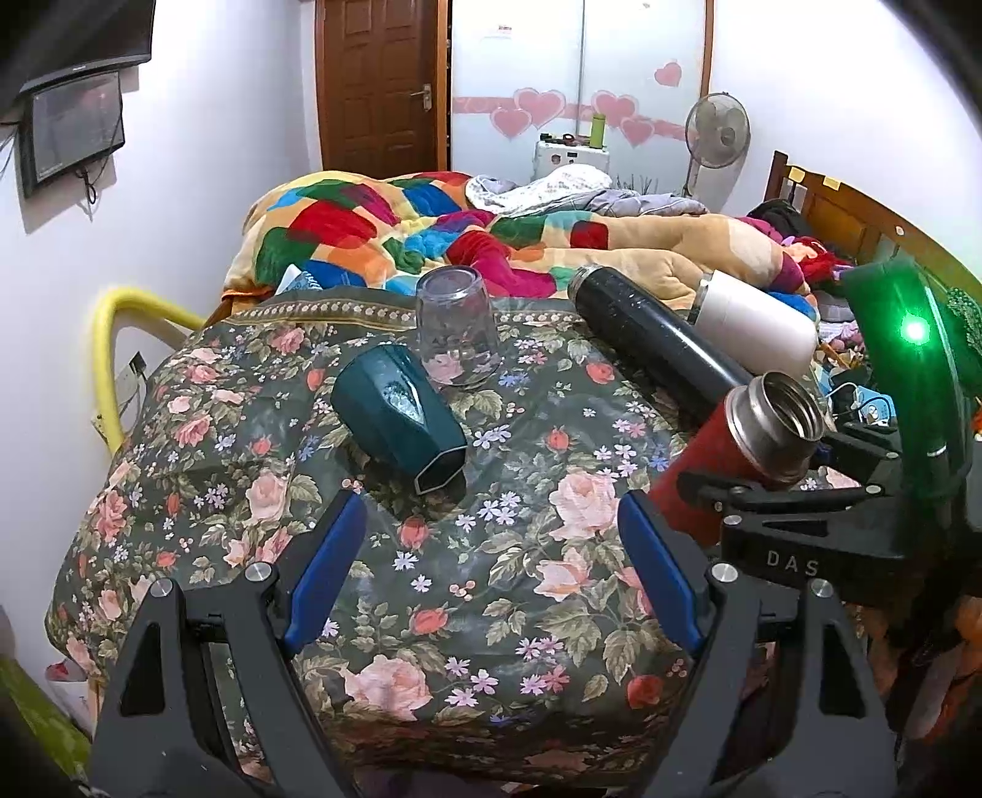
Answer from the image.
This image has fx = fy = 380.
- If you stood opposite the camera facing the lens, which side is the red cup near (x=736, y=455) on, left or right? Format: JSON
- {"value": "left"}
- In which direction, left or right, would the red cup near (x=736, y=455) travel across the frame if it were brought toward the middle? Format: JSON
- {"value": "left"}
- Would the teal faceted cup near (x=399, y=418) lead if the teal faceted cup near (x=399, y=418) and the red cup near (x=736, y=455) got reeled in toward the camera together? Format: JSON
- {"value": "no"}
